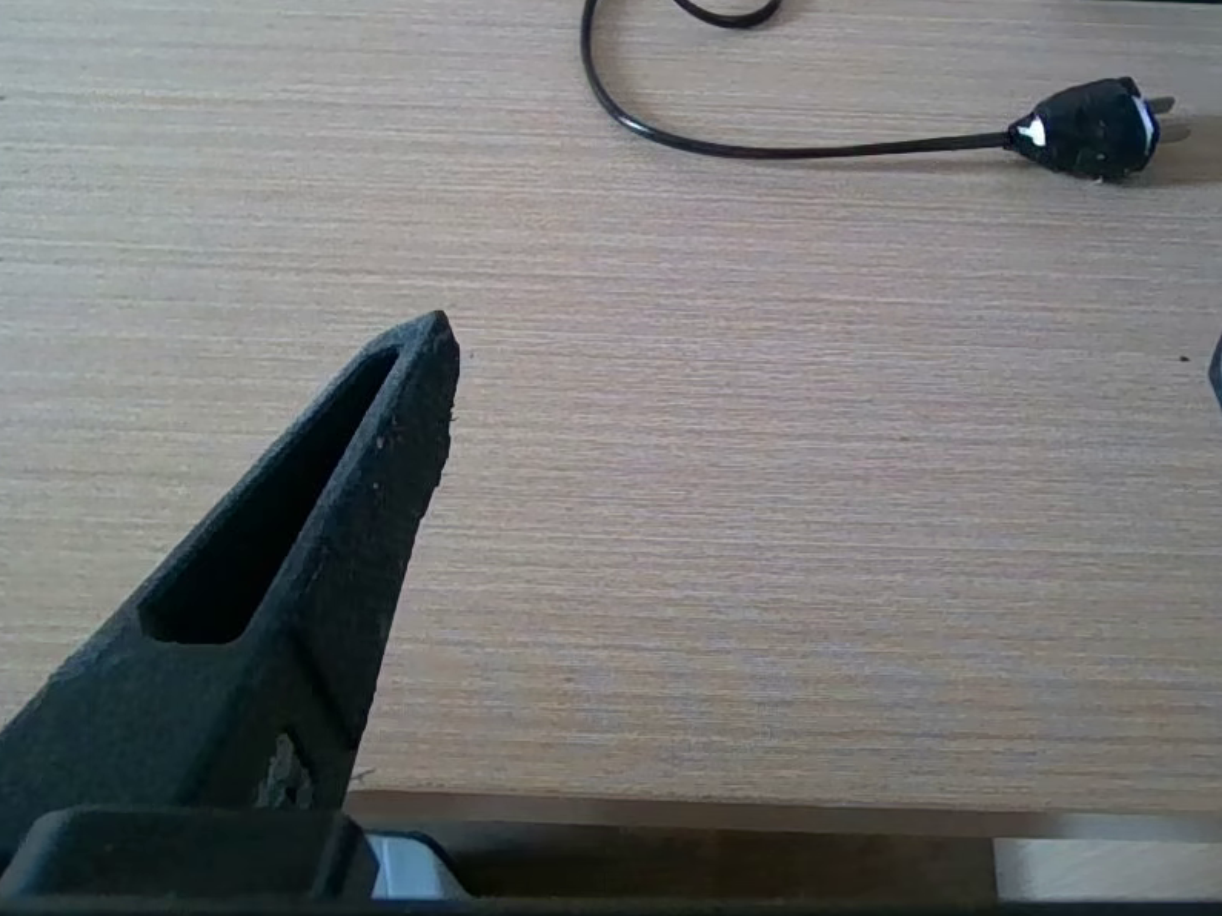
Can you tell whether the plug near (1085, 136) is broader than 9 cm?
no
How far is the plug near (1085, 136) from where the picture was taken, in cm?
34.7
